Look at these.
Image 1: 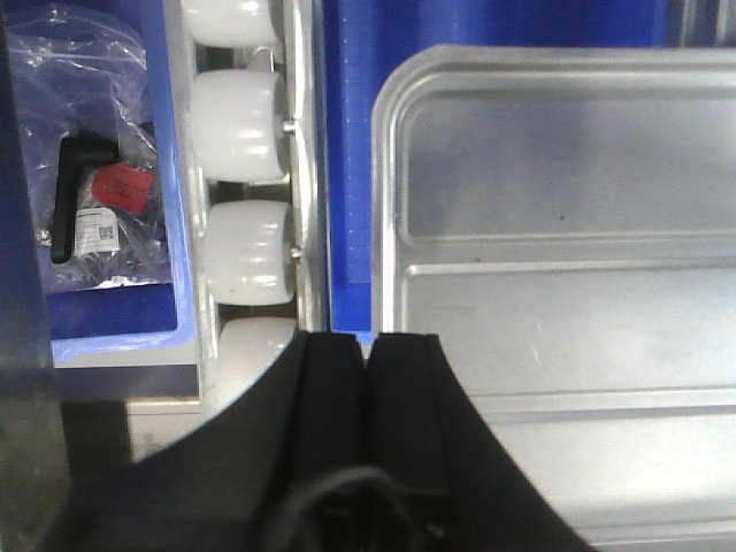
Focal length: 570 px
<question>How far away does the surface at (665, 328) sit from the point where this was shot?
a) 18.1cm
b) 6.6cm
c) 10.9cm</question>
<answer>a</answer>
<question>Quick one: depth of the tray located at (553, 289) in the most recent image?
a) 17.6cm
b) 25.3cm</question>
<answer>a</answer>
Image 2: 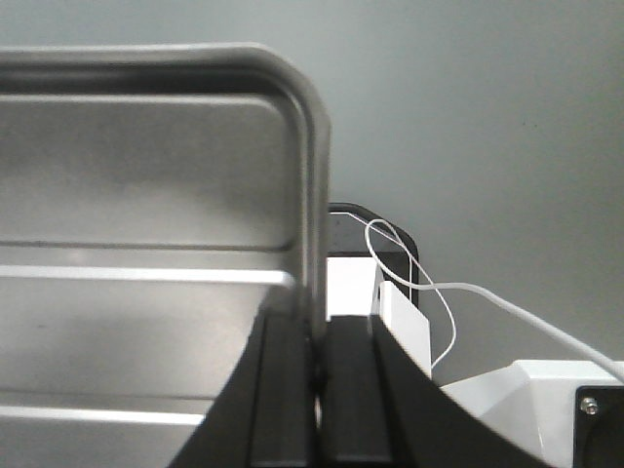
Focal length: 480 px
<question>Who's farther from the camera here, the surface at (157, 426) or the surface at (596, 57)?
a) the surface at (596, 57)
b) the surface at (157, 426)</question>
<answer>a</answer>
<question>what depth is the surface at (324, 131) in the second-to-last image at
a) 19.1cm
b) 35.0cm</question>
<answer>a</answer>
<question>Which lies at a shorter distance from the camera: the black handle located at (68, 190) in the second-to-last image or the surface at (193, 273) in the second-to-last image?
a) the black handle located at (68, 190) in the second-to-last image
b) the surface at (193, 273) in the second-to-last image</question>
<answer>b</answer>
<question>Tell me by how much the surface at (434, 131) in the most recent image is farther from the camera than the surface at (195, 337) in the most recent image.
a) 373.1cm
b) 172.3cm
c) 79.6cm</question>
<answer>c</answer>
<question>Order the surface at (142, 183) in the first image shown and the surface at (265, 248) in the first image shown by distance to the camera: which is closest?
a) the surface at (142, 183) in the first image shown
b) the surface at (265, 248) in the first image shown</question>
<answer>b</answer>
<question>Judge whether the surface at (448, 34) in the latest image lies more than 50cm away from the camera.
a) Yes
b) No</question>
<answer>a</answer>
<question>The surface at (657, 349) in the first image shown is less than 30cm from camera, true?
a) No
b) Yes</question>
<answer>b</answer>
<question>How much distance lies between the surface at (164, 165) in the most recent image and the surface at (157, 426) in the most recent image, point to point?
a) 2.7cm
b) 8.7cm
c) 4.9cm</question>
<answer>b</answer>
